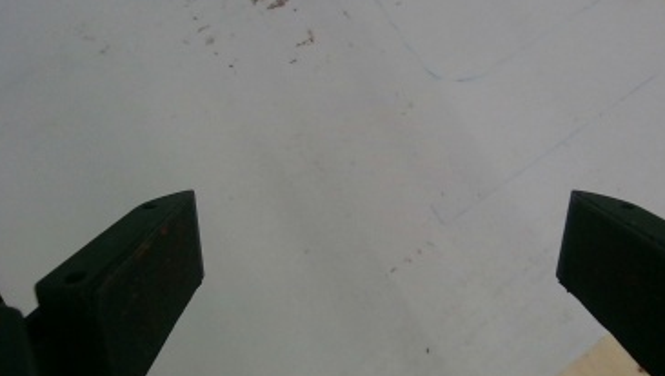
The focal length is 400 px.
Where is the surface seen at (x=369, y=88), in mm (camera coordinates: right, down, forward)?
(26, -69, 270)

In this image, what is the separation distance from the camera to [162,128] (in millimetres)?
257

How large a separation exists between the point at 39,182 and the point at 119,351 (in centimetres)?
23.8

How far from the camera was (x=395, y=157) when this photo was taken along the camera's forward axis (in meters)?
0.266

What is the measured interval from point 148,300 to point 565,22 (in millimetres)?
335

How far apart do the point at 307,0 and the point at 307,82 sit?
0.198 ft

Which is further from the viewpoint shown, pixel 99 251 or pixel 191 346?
pixel 191 346

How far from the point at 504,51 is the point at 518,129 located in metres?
0.059

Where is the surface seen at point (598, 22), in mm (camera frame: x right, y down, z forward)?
(203, -126, 291)

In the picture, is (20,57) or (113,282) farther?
(20,57)

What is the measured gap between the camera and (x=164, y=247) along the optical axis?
0.254 feet

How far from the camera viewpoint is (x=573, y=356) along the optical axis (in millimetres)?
258

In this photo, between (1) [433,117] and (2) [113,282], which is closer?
(2) [113,282]

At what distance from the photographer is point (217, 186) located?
0.254 metres

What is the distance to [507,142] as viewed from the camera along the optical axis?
273 millimetres

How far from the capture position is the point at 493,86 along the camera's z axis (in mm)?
278

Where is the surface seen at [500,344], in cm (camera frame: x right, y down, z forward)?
(11.0, 10.2, 25.5)

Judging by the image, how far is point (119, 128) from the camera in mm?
255

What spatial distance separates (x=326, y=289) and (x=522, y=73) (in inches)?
8.14

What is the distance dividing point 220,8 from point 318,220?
16.0cm

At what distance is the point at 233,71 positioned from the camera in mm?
265
